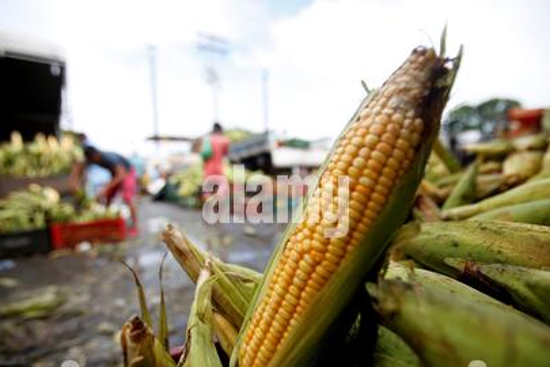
Question: Depth check: is pixel <368, 180> in front of the blurred person located at <116, 181> from the camera's point of view?
Answer: yes

Question: How far does the red crate located at <87, 233> lie from the point of view of this shot?
Answer: 3.24 m

Question: Checking: how far is the pile of corn located at <37, 156> from my camera right now?
Answer: 3.43 m

Question: What distance separates pixel <351, 233> from the camera?
Answer: 0.86 m

Question: Report the depth value at pixel <412, 114>.
Answer: 0.85 m

Question: Depth of pixel <27, 124> from the viewer?
Answer: 4.34 m

Question: Checking: how far is the pile of corn located at <37, 156> from the red crate located at <87, 233>?
Answer: 0.88 m

Question: Measure how far pixel <351, 233> and the blurred person located at <116, 181> are from each other.
Answer: 3.33 m

